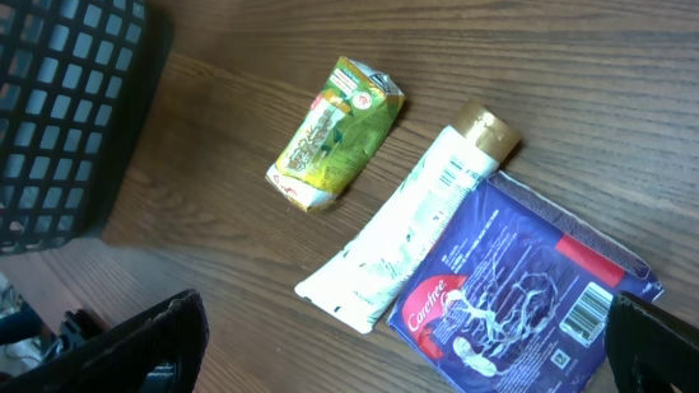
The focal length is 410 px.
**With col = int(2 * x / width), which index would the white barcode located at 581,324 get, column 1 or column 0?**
Column 1.

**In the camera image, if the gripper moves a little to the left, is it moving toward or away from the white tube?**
Toward.

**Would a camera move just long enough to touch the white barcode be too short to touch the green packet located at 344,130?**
Yes.

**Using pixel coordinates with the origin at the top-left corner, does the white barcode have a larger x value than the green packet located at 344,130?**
Yes.

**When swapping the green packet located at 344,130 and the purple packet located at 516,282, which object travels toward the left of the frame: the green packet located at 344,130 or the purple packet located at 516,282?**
The purple packet.

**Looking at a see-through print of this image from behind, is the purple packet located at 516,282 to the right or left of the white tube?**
Left.

